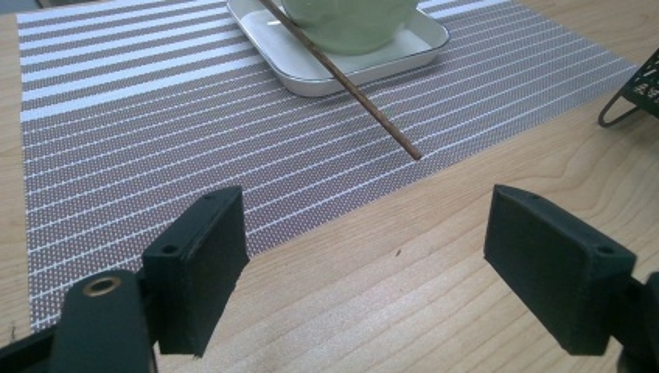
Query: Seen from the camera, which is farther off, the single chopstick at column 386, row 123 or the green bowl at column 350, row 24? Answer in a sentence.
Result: That would be the green bowl.
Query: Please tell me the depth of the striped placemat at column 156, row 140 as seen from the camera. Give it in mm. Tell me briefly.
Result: About 208 millimetres from the camera.
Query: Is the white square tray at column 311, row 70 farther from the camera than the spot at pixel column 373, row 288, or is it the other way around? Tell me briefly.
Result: The white square tray at column 311, row 70, by depth.
